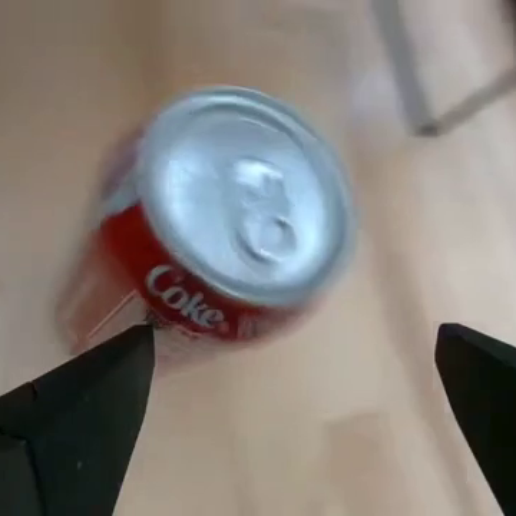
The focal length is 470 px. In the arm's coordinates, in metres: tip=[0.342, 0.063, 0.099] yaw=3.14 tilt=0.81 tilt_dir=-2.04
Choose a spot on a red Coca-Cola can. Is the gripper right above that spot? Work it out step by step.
Red Coca-Cola can: at (221, 242)
Spot straight below the gripper: (171, 380)
Error right in the picture ≈ -0.019 m, after correcting for the viewing angle (in raw pixels, the point is right of the landing spot)
Error up in the picture ≈ 0.023 m
Picture right, in the arm's axes = (cos(yaw), sin(yaw)) = (cos(3.14), sin(3.14)) = (-1.000, 0.002)
Picture up, in the arm's axes = (-sin(yaw), cos(yaw)) = (-0.002, -1.000)
Move = error right · picture right + error up · picture up = -0.019 · (-1.000, 0.002) + 0.023 · (-0.002, -1.000) = (0.019, -0.023) m
Target = tip + move = (0.342, 0.063) + (0.019, -0.023) = (0.361, 0.040) m
Distance to move = √(0.019² + (-0.023)²) = 0.030 m
Lined up (within 0.02 m)? 0.030 ≥ 0.02, so no
